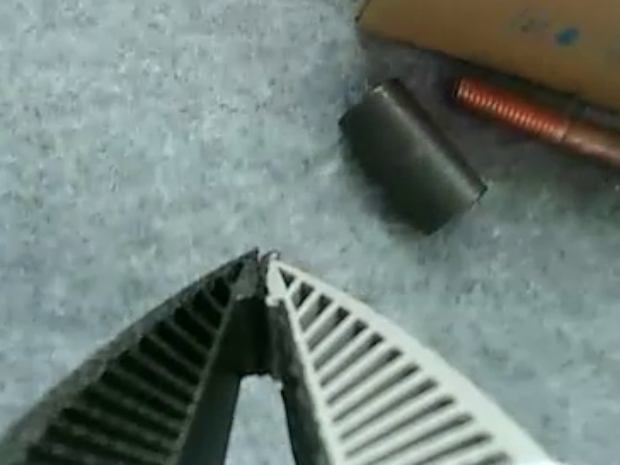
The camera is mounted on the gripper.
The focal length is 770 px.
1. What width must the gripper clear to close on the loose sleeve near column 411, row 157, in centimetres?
~2.0 centimetres.
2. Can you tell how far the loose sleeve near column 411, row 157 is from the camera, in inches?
~6.8 inches.
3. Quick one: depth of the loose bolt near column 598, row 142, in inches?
~7.5 inches.
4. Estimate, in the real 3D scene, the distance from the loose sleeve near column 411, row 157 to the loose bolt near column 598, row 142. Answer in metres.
~0.051 metres.
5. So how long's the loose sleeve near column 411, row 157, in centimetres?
~3.4 centimetres.
